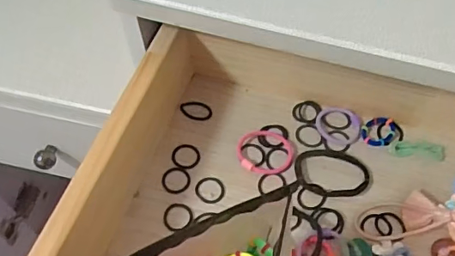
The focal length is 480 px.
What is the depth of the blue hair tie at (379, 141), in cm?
37.3
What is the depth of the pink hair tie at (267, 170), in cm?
36.2
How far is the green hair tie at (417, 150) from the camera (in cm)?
36.4
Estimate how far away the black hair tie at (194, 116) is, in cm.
38.4
